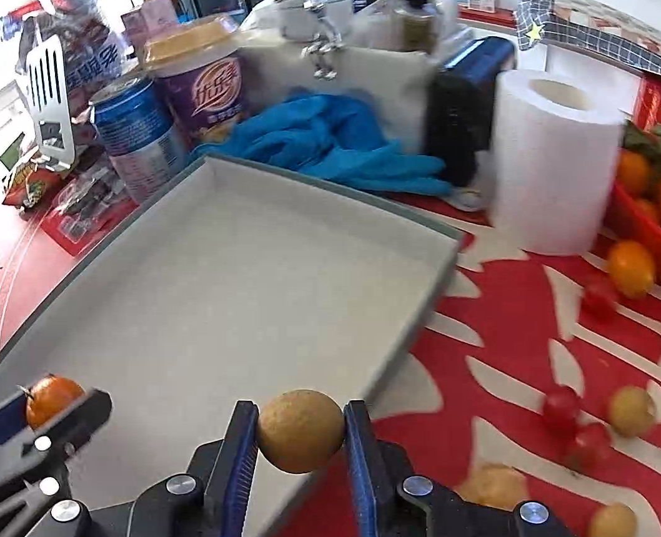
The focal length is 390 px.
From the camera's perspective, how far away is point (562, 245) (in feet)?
0.714

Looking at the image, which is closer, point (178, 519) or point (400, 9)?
point (178, 519)

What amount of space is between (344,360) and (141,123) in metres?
0.229

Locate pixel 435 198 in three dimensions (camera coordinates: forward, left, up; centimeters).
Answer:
(27.1, -7.7, 5.2)

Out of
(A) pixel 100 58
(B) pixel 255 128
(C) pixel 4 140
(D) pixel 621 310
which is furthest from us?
(C) pixel 4 140

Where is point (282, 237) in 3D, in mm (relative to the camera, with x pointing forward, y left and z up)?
(258, 32, 21)

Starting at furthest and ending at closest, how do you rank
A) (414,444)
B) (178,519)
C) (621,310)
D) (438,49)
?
(438,49)
(621,310)
(414,444)
(178,519)

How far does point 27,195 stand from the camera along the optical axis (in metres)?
0.352

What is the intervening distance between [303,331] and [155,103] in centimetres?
21.1

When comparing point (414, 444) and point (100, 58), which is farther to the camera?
point (100, 58)

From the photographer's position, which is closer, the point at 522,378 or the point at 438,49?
the point at 522,378

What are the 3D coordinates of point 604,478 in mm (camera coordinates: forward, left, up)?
(131, -137, -95)

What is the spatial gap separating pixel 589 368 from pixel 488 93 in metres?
0.185

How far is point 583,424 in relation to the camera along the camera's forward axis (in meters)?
0.139

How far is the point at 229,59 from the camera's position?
26.6cm

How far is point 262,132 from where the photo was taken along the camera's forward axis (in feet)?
0.952

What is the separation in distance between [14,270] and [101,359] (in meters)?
0.211

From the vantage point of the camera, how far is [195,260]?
10.04 inches

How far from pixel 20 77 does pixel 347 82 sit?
40.0cm

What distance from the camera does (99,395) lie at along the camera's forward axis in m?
0.149

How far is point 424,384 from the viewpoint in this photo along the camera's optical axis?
0.181 m

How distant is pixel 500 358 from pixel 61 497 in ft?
0.675

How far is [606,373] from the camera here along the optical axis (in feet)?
0.549
